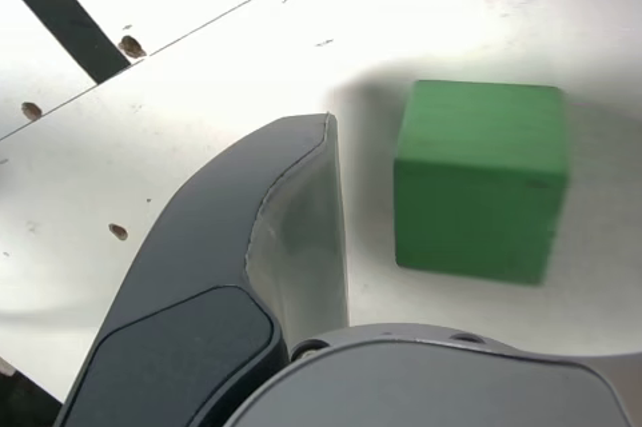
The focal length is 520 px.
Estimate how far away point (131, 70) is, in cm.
18.1
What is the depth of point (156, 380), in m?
0.065
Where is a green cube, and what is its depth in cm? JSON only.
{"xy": [481, 179], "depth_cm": 12.2}
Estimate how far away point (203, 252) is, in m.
0.082
